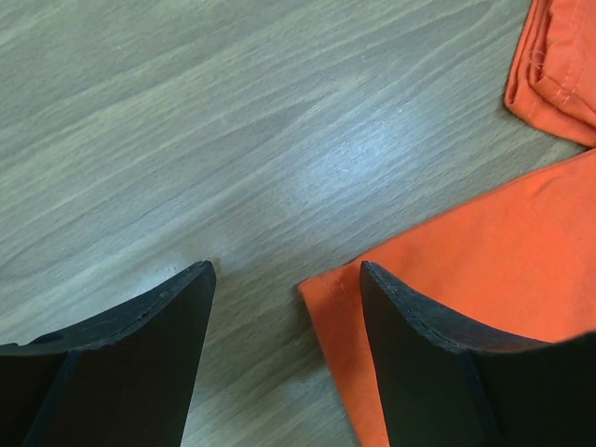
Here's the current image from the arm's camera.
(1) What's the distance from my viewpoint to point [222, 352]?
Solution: 15.9 cm
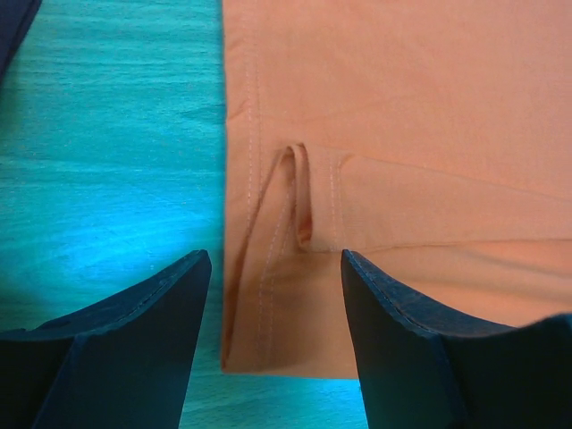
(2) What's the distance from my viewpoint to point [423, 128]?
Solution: 19.4 cm
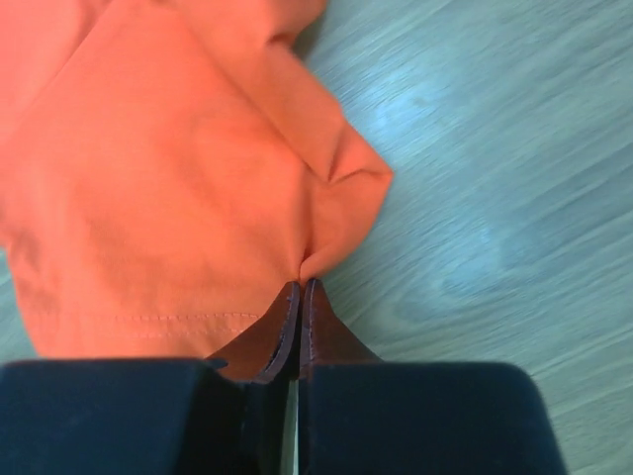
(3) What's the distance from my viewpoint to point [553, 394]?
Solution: 14.9 cm
